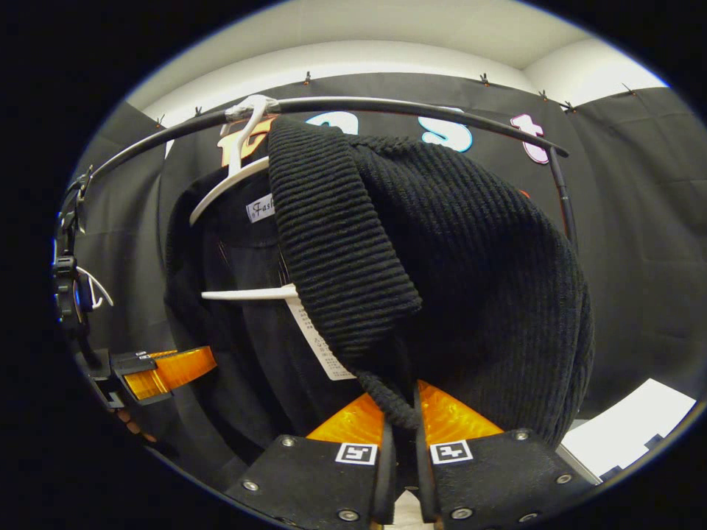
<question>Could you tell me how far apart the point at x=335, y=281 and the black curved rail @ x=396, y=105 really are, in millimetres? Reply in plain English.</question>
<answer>Somewhere around 210 mm.</answer>
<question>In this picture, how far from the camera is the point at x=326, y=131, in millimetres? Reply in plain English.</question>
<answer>Close to 98 mm.</answer>
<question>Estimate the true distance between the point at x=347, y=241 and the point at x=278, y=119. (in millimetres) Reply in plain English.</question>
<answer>Around 104 mm, point to point.</answer>
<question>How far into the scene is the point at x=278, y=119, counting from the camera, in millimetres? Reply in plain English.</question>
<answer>About 112 mm.</answer>
